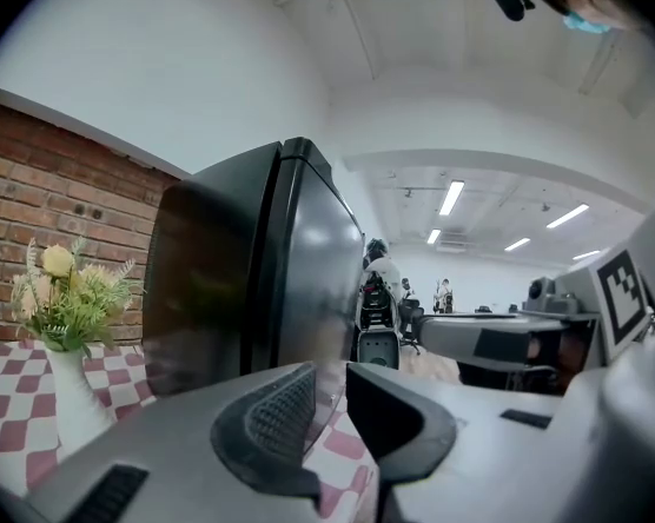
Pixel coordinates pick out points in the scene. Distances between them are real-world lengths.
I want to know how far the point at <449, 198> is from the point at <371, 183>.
145.3 cm
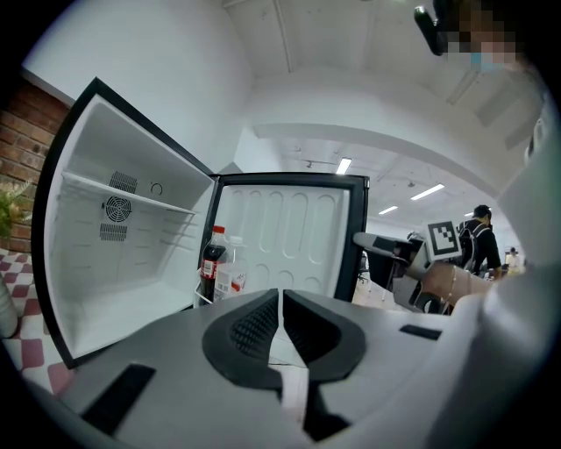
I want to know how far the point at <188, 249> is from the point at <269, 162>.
244.7 cm
